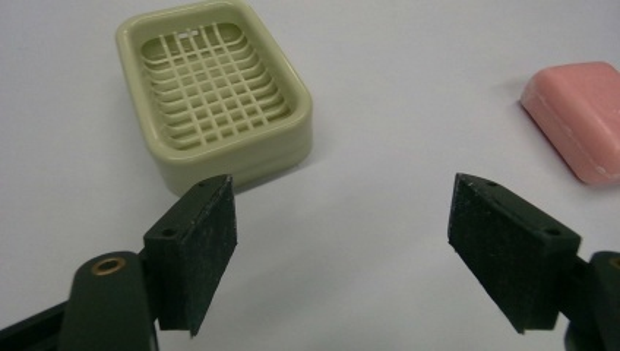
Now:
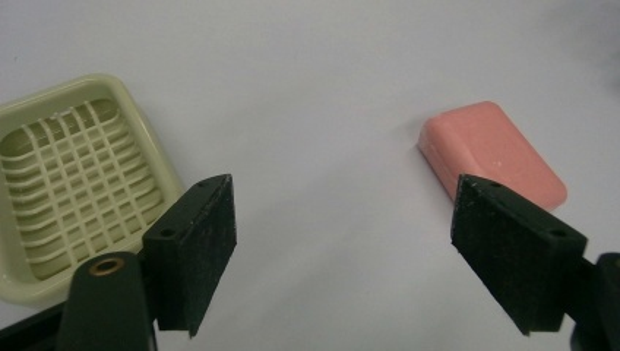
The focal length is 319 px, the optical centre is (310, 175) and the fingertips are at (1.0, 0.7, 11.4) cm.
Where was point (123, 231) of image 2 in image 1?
[248, 126]
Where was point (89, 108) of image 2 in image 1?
[216, 30]
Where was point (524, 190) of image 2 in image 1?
out of view
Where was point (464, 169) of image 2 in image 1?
[579, 115]
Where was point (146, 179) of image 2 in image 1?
[272, 94]
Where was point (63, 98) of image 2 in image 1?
[197, 16]
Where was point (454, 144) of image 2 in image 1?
[568, 92]
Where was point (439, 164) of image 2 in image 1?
[548, 114]
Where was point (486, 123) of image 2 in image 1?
[601, 78]
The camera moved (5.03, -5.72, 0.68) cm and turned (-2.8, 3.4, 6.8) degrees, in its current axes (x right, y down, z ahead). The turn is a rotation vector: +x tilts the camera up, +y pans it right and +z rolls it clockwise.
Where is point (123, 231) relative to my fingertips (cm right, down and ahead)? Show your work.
Match in image 1: (248, 126)
Lens distortion: small
Without the rotation = (248, 126) rotated by (2.8, -3.4, -6.8) degrees = (221, 118)
Disparity in y = 118 - 231 = -113 px
Pixels from centre = 118 - 175 = -57 px
Depth = (focal length * move down - pixels from centre * move ahead) / disparity = (319 * (-5.72) - (-57) * 0.68) / (-113) = (-1824.68 - (-38.76)) / (-113) = -1785.92 / (-113) = 15.8 cm
Right of the camera = (x - centre x) * depth / focal length = (123 - 310) * 15.8 / 319 = -9.3 cm
Down from the camera = (y - centre y) * depth / focal length = (231 - 175) * 15.8 / 319 = 2.8 cm
From the fingertips = (right, down, depth) - fingertips = (-9.3, 2.8, 15.8) - (1.0, 0.7, 11.4) = (-10.3, 2.1, 4.4) cm
Between the fingers? no
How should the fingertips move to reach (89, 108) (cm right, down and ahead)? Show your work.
Match in image 1: (216, 30)
Lens distortion: small
Without the rotation = (216, 30) rotated by (2.8, -3.4, -6.8) degrees = (174, 21)
Disparity in y = 21 - 108 = -87 px
Pixels from centre = 21 - 175 = -154 px
Depth = (focal length * move down - pixels from centre * move ahead) / disparity = (319 * (-5.72) - (-154) * 0.68) / (-87) = (-1824.68 - (-104.72)) / (-87) = -1719.96 / (-87) = 19.8 cm
Right of the camera: about -13.9 cm
Down from the camera: about -4.2 cm
From the fingertips = (right, down, depth) - fingertips = (-13.9, -4.2, 19.8) - (1.0, 0.7, 11.4) = (-14.9, -4.9, 8.4) cm
Between the fingers? no
